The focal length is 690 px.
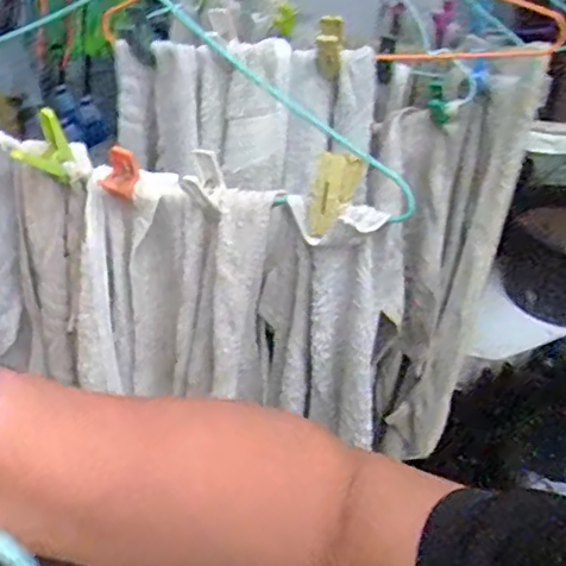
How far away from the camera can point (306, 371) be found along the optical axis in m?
0.580

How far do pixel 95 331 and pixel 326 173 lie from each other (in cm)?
28.5

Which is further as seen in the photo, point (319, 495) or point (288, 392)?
point (288, 392)

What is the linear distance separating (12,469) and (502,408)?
5.315ft

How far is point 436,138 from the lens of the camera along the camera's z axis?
0.737 meters

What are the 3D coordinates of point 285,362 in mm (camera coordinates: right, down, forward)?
(2, 66, 587)

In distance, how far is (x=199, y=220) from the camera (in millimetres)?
551

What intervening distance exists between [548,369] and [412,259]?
3.830 ft

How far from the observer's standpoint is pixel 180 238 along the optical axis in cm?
56.7

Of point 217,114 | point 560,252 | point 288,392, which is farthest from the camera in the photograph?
point 560,252

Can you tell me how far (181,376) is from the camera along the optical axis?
64.3 cm

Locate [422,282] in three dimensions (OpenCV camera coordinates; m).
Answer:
(0.170, -0.001, 0.850)

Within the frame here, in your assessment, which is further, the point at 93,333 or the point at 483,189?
the point at 483,189

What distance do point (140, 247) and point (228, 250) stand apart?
0.094m

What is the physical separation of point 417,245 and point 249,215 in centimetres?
34.9

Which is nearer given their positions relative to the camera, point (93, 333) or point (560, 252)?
point (93, 333)

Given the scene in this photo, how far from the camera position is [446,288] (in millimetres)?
867

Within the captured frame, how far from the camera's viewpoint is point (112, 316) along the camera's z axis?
0.640m

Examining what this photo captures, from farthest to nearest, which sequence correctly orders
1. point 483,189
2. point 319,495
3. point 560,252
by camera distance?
point 560,252
point 483,189
point 319,495

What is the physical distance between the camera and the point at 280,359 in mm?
589

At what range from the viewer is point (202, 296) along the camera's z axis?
23.24 inches

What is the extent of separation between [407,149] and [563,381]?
51.47 inches

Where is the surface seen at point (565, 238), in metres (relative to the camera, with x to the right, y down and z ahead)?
(0.567, -0.090, 1.404)
